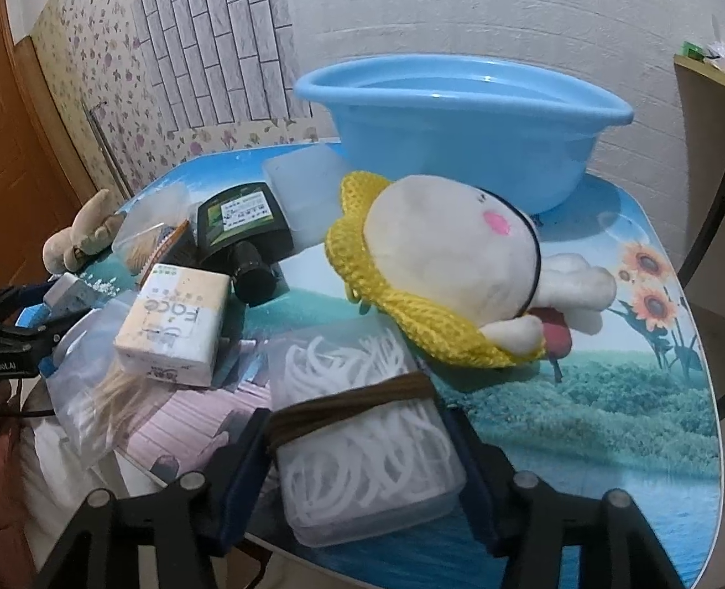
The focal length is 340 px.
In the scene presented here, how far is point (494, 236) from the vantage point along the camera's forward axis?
112 millimetres

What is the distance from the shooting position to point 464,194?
121 mm

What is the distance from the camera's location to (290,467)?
8.7 centimetres

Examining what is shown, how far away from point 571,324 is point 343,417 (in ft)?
0.409

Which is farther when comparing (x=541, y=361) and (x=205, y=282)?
(x=205, y=282)

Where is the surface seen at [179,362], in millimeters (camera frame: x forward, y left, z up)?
(128, 78, -28)

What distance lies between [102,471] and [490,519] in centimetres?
22.9

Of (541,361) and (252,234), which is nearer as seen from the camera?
(541,361)

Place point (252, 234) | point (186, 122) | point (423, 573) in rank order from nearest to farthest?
point (423, 573)
point (252, 234)
point (186, 122)

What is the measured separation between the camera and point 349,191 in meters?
0.145

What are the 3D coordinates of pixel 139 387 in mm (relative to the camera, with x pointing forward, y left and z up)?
(138, 112, -44)

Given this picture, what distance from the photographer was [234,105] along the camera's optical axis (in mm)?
870

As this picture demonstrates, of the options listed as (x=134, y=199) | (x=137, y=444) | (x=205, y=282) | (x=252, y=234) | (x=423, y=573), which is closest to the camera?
(x=423, y=573)

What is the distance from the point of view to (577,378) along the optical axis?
0.126 metres

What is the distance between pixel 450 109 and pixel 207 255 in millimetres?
151

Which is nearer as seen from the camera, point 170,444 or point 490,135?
point 170,444

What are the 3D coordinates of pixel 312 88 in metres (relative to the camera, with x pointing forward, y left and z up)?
(0.172, 0.028, 0.122)

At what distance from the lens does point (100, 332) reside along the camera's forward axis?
14.3cm

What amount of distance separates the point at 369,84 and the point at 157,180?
0.318 meters

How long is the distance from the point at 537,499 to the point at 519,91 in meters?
0.346

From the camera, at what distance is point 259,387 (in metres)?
0.142

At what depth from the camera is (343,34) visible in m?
0.622

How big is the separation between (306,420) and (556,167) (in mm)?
182
